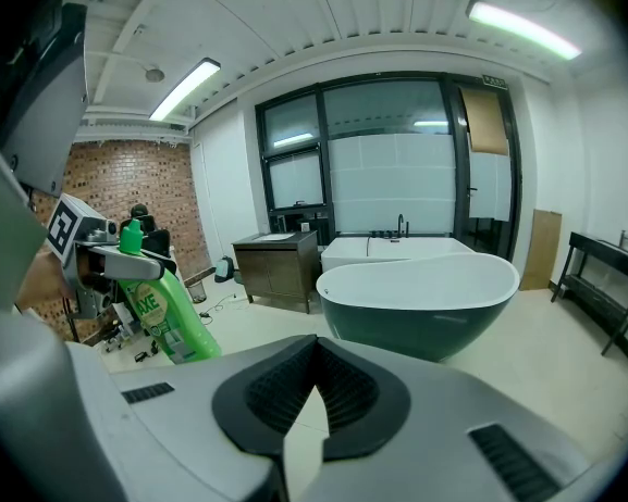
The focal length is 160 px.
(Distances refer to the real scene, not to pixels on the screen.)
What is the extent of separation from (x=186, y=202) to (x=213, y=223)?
607 mm

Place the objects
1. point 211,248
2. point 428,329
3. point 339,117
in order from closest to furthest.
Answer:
point 428,329, point 339,117, point 211,248

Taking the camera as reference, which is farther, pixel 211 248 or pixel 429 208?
pixel 211 248

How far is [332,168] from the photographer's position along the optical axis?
1892 millimetres

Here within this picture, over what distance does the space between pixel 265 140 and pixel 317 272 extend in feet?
6.508

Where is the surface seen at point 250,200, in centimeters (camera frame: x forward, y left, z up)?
(205.8, 83.3, 66.8)

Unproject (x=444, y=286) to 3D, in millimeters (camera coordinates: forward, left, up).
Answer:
(1027, -992, -265)

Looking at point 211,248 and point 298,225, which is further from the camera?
point 211,248

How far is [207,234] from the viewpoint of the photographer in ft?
8.565

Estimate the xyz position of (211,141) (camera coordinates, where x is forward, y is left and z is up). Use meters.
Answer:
(1.993, 1.538, 1.639)

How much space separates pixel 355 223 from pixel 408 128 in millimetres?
1302

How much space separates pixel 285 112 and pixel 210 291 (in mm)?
2710

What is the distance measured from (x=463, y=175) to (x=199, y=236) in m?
3.891

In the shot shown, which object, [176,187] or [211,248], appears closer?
[176,187]

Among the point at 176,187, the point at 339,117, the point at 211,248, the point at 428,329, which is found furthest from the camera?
the point at 211,248

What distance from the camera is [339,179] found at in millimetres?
1911

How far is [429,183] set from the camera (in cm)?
155.9

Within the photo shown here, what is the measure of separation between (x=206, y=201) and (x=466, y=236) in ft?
12.242

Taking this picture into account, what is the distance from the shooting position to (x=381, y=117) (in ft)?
4.961

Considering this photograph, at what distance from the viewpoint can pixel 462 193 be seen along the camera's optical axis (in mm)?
1396

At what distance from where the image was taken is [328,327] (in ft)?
4.302

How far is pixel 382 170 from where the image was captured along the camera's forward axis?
1705 millimetres

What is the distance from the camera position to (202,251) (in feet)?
8.675
